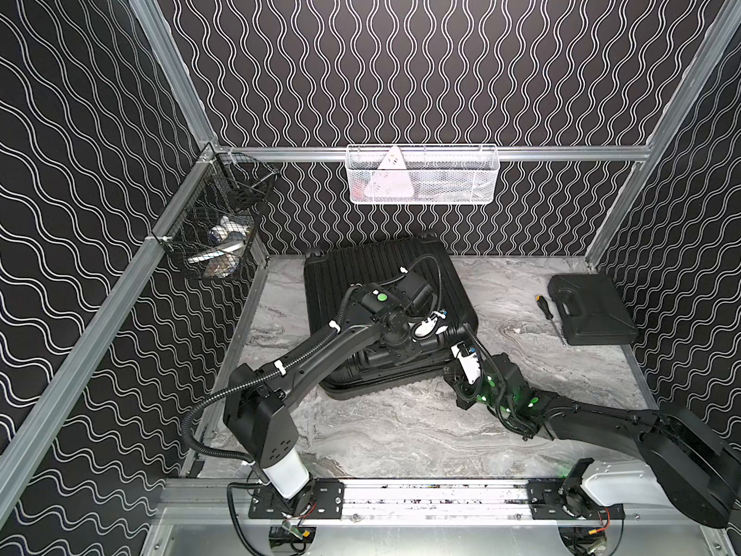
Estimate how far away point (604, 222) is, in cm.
114.6
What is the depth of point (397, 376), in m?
0.83
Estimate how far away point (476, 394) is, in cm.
74.1
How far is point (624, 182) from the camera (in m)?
1.03
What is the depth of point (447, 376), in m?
0.84
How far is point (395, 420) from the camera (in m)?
0.87
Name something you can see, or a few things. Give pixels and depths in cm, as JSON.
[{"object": "black wire corner basket", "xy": [210, 232], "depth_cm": 85.6}, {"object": "pink triangular card", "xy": [392, 180], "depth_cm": 88.5}, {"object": "black plastic tool case", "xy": [591, 308], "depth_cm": 102.0}, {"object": "aluminium frame crossbar", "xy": [223, 152], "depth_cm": 92.8}, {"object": "silver items in black basket", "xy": [226, 239], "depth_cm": 87.3}, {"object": "black handled screwdriver", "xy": [543, 303], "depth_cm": 107.7}]
